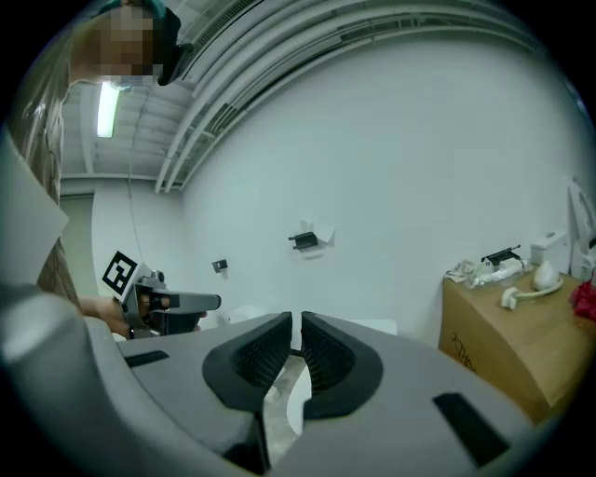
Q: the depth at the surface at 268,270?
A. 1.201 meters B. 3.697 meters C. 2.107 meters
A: A
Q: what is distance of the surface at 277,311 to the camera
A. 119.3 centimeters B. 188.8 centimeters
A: A
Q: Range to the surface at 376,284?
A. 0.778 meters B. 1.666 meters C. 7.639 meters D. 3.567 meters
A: A
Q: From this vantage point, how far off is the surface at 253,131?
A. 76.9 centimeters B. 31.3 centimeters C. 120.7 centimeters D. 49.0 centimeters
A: C
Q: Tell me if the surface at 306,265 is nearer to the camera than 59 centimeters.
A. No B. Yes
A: A
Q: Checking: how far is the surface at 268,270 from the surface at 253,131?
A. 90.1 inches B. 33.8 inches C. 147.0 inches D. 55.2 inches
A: D
